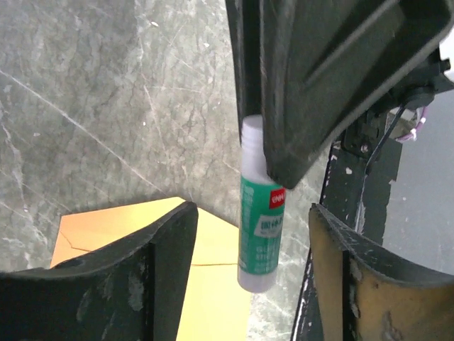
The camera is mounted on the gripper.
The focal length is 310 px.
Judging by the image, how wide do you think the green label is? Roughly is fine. About 17 mm across.
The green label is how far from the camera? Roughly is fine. It's about 117 mm away.
